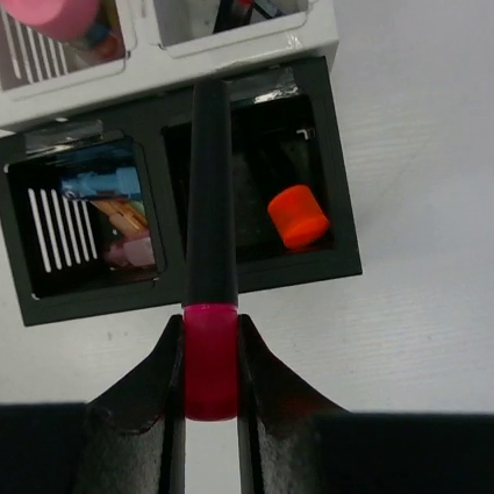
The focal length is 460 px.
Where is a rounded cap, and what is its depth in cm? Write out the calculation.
Position in the image: (295, 213)
Edges: (276, 227), (318, 206)
Size in the image = √((318 − 276)² + (227 − 206)²) = 47 px
Real size ≈ 2.6 cm
Distance = focal length × real size ÷ size in the image = 460 × 2.6 ÷ 47 = 25.4 cm
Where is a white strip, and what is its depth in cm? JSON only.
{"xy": [31, 195], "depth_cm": 27.0}
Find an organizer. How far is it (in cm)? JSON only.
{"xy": [40, 83], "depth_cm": 23.9}
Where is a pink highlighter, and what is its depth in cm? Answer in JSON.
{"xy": [55, 1], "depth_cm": 21.4}
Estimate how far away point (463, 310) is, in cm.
34.1
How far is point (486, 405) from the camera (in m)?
0.35
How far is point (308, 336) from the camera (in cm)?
36.3
